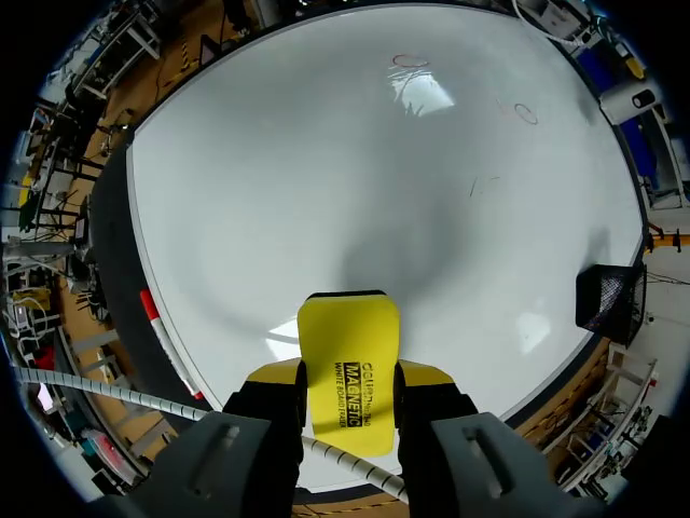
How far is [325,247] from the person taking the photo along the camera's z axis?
0.181m

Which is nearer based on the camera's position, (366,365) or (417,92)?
(366,365)

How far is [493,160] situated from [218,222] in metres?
0.270

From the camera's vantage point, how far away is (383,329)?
97mm

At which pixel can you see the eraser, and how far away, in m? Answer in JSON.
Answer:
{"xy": [347, 357], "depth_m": 0.095}

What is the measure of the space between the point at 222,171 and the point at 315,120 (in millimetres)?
100

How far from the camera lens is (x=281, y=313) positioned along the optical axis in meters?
0.184

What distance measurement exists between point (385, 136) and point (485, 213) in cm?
11.3

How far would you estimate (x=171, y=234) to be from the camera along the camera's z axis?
0.183 m

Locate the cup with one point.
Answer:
[613,301]

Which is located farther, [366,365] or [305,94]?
[305,94]

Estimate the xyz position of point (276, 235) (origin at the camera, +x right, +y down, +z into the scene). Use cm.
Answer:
(-6.2, -2.4, 18.1)

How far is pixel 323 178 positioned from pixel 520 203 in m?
0.192

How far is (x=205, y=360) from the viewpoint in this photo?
187 millimetres

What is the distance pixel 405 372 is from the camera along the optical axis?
8.6cm

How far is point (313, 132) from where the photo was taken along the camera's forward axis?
0.177 metres

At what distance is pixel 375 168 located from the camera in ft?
0.582

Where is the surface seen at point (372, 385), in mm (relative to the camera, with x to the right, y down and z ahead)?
(10, 56, 94)
